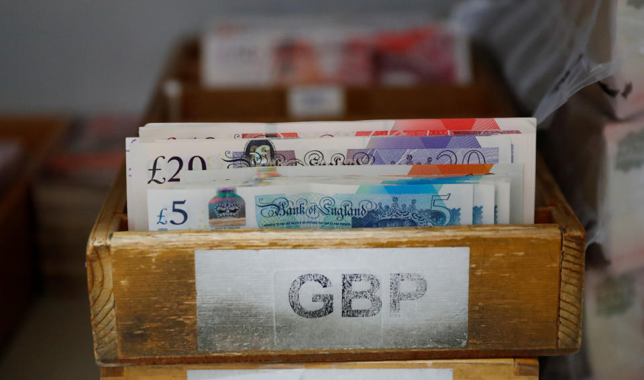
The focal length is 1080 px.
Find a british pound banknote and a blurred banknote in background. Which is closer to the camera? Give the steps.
British pound banknote: at (311, 207), depth ≈ 40.7 cm
Blurred banknote in background: at (334, 52), depth ≈ 67.5 cm
Depths: 40.7 < 67.5
Answer: british pound banknote
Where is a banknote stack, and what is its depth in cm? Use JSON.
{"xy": [330, 175], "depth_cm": 41.5}
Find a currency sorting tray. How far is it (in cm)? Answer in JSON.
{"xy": [496, 286], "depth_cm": 39.9}
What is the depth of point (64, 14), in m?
0.791
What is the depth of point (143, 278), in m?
0.397
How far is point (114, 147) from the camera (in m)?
0.761
